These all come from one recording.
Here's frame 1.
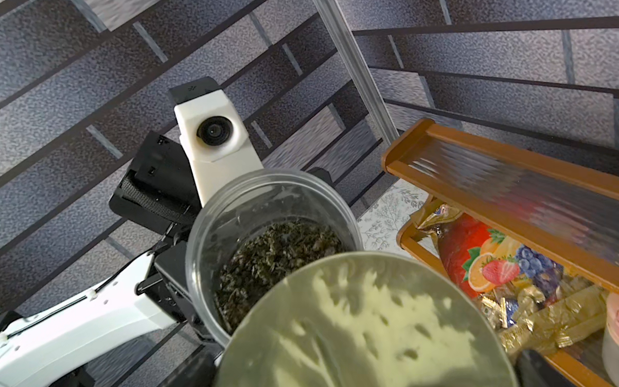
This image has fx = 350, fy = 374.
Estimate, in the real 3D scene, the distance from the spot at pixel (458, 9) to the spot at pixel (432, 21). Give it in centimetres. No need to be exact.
6 cm
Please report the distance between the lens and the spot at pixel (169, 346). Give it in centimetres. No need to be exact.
88 cm
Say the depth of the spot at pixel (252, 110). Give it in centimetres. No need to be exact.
78 cm
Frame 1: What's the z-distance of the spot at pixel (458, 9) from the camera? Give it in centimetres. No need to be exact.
48 cm
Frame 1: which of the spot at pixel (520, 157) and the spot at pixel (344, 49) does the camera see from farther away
the spot at pixel (344, 49)
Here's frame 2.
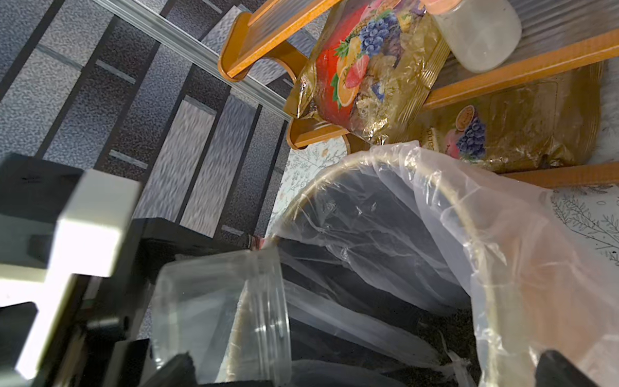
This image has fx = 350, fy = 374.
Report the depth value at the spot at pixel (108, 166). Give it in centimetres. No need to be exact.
77 cm
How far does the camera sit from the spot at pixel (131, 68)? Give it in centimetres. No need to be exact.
80 cm
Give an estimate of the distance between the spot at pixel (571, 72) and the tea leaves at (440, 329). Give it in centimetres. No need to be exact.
32 cm
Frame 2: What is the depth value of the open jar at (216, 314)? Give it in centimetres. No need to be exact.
18 cm
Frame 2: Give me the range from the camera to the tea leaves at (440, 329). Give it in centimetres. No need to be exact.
40 cm
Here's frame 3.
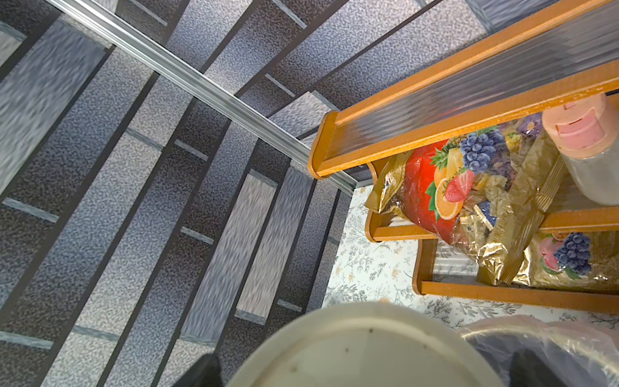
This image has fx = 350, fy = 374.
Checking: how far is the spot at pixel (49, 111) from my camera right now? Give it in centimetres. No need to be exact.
67 cm
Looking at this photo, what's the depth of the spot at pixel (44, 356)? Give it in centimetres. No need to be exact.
64 cm
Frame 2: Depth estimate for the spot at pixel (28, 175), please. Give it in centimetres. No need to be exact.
14 cm
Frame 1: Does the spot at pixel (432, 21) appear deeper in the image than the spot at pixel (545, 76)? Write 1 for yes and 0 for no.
1
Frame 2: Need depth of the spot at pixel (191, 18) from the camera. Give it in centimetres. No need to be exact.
79 cm
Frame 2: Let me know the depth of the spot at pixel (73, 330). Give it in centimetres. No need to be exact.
18 cm
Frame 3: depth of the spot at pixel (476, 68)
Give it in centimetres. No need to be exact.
33 cm
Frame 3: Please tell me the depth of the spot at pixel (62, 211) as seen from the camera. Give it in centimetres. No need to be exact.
67 cm
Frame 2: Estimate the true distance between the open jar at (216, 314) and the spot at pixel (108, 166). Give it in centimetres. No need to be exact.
70 cm
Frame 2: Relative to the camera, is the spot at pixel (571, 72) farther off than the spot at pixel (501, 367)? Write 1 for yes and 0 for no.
1
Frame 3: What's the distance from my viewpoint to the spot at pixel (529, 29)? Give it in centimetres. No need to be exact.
29 cm
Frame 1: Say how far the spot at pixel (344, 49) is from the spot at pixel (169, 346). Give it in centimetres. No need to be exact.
77 cm
